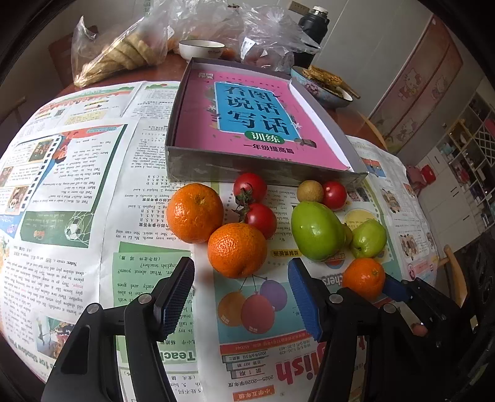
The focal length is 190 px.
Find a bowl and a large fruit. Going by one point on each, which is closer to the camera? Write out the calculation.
Bowl: pixel (325, 98), depth ≈ 36.0 cm
Large fruit: pixel (195, 210), depth ≈ 12.0 cm
Depths: 12.0 < 36.0
Closer to the camera: large fruit
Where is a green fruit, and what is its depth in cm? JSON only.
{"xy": [318, 235], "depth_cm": 13.6}
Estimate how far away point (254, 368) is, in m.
0.100
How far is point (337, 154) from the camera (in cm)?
24.7
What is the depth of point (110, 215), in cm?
13.0
